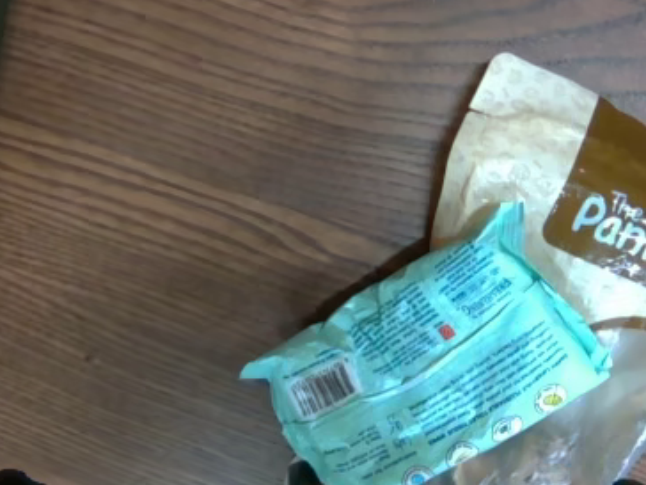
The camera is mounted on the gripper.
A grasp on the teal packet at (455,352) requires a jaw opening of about 0.074 m.
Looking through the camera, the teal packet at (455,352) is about 0.214 m away.
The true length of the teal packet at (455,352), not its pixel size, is 0.115 m.
